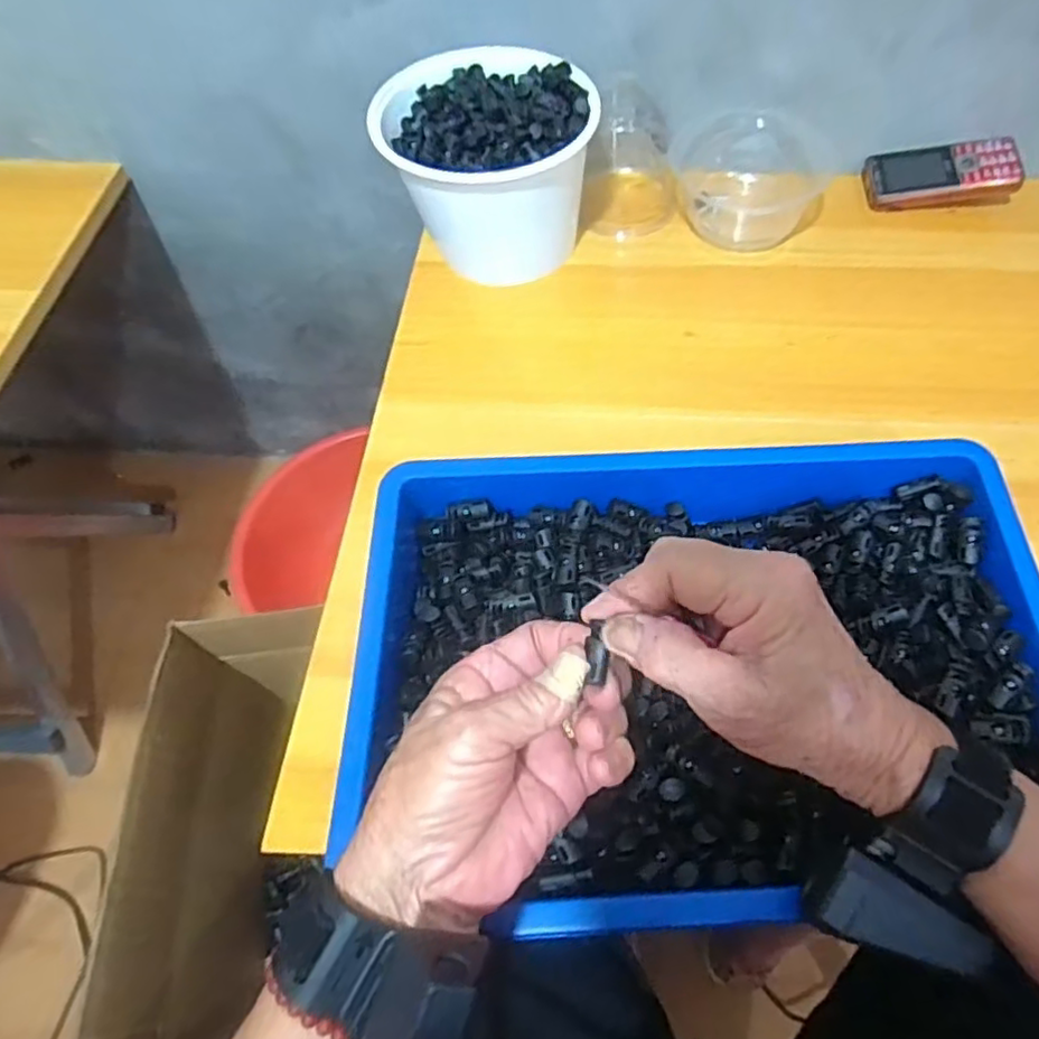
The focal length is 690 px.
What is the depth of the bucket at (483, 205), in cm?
57.1
